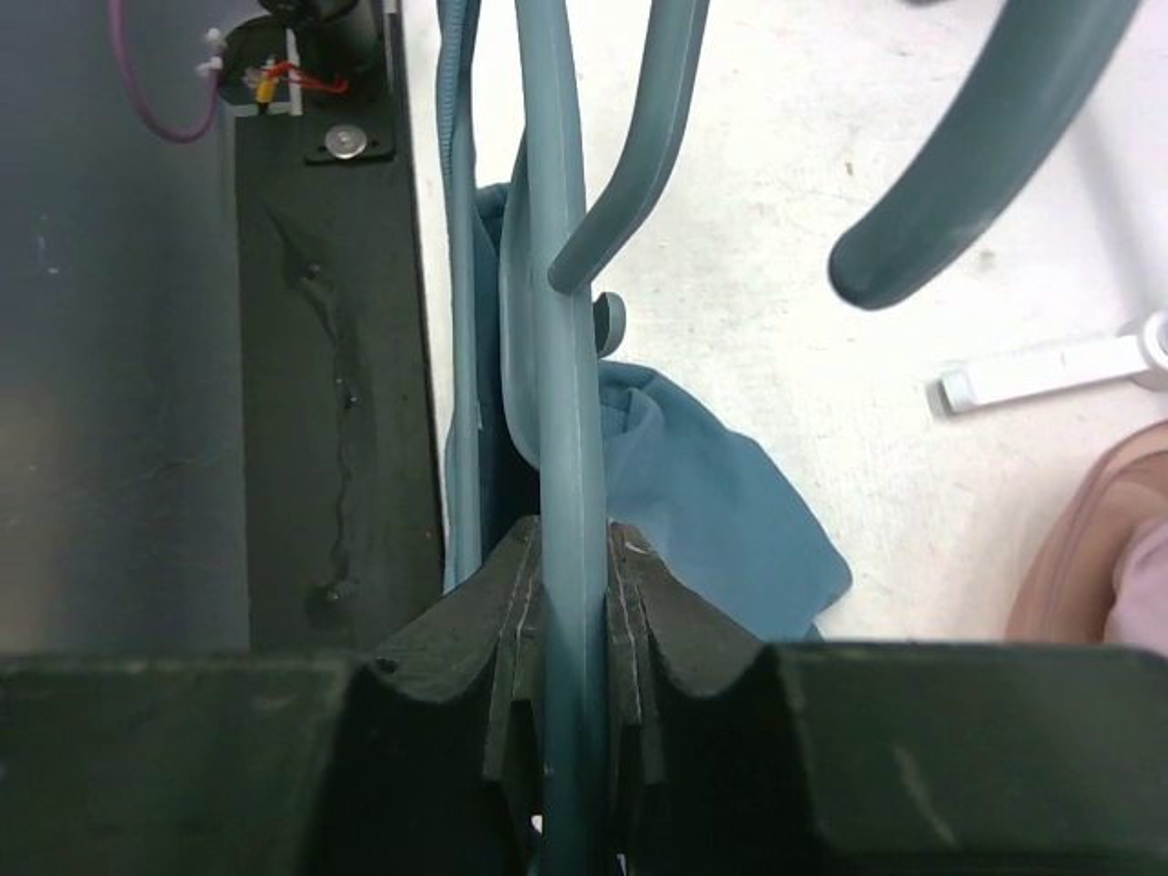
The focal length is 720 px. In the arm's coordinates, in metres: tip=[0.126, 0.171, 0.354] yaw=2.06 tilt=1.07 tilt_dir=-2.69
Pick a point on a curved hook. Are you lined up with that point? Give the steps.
Curved hook: pixel (1048, 50)
Spot straight below the gripper: (566, 525)
Error right in the picture ≈ 0.031 m
Error up in the picture ≈ 0.028 m
Picture right, in the arm's axes = (cos(yaw), sin(yaw)) = (cos(2.06), sin(2.06)) = (-0.470, 0.883)
Picture up, in the arm's axes = (-sin(yaw), cos(yaw)) = (-0.883, -0.470)
Move = error right · picture right + error up · picture up = 0.031 · (-0.470, 0.883) + 0.028 · (-0.883, -0.470) = (-0.039, 0.014) m
Target = tip + move = (0.126, 0.171) + (-0.039, 0.014) = (0.087, 0.185) m
Length of the move = √((-0.039)² + 0.014²) = 0.041 m
Lined up (within 0.02 m)? 0.041 ≥ 0.02, so no
